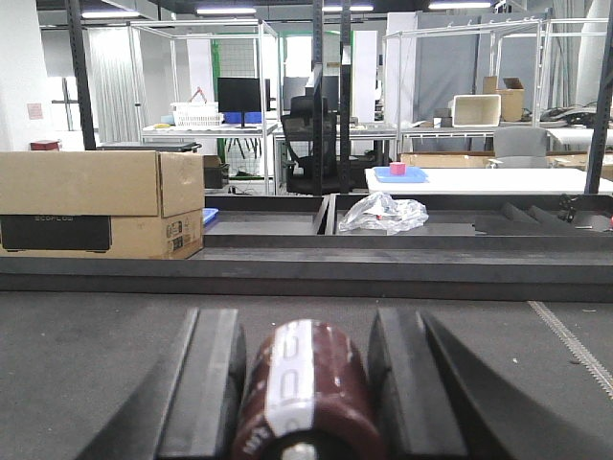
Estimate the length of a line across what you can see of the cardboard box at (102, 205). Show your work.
Actual size ~ 21.8 cm
Opposite edges: (102, 151), (102, 257)
Size in the image = 257 - 151 = 106 px
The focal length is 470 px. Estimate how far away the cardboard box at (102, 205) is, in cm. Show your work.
Distance = focal length * actual size / size in the image = 470 * 21.8 / 106 = 96.7 cm
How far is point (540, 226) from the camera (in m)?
1.511
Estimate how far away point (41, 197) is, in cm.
96.3
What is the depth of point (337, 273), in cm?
92.5
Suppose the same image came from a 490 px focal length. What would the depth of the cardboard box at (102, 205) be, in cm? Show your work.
Distance = focal length * actual size / size in the image = 490 * 21.8 / 106 = 100.8 cm
